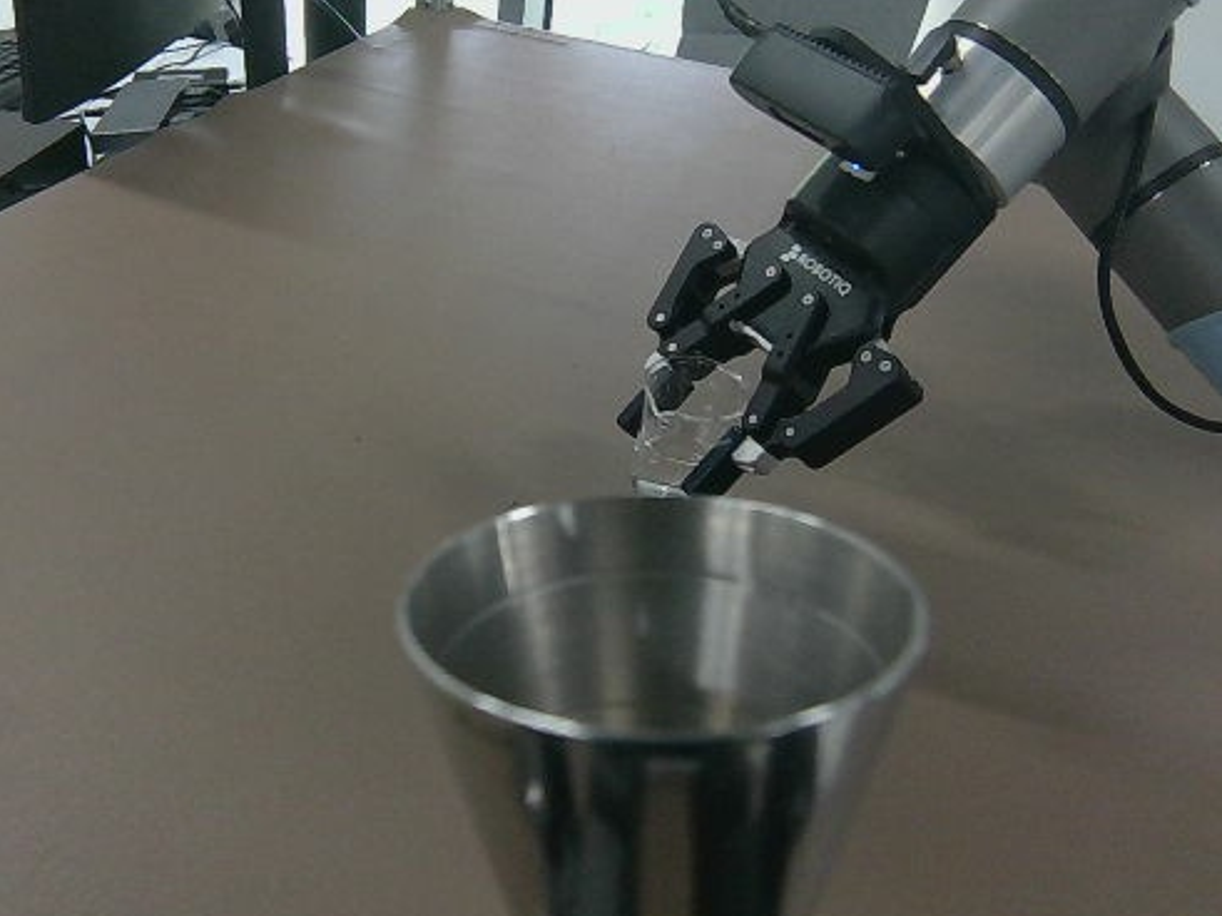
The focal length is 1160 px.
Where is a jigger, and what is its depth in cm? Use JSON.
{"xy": [665, 678], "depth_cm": 23.9}
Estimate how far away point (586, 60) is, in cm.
122.8
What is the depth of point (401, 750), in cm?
44.8
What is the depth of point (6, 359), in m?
0.649
